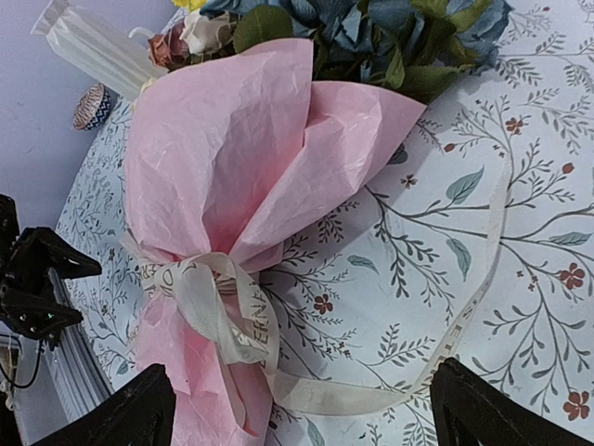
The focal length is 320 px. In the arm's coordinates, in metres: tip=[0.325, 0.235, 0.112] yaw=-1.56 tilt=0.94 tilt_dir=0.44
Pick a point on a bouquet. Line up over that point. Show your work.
Bouquet: pixel (288, 101)
Spot straight below the gripper: (386, 359)
Error right in the image ≈ -0.014 m
Error up in the image ≈ 0.135 m
Image right, in the arm's axes = (cos(yaw), sin(yaw)) = (cos(-1.56), sin(-1.56)) = (0.011, -1.000)
Image up, in the arm's axes = (-sin(yaw), cos(yaw)) = (1.000, 0.011)
Move = error right * image right + error up * image up = -0.014 * (0.011, -1.000) + 0.135 * (1.000, 0.011) = (0.135, 0.015) m
Target = tip + move = (0.325, 0.235) + (0.135, 0.015) = (0.460, 0.250) m
Distance to move = sqrt(0.135^2 + 0.015^2) = 0.136 m
Lined up to begin with (within 0.02 m)? 0.136 >= 0.02, so no
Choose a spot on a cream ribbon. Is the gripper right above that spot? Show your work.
Cream ribbon: pixel (205, 282)
Spot straight below the gripper: (386, 359)
Error right in the image ≈ -0.070 m
Error up in the image ≈ 0.045 m
Image right, in the arm's axes = (cos(yaw), sin(yaw)) = (cos(-1.56), sin(-1.56)) = (0.011, -1.000)
Image up, in the arm's axes = (-sin(yaw), cos(yaw)) = (1.000, 0.011)
Move = error right * image right + error up * image up = -0.070 * (0.011, -1.000) + 0.045 * (1.000, 0.011) = (0.044, 0.070) m
Target = tip + move = (0.325, 0.235) + (0.044, 0.070) = (0.369, 0.305) m
Distance to move = sqrt(0.044^2 + 0.070^2) = 0.083 m
Lined up (within 0.02 m)? 0.083 >= 0.02, so no
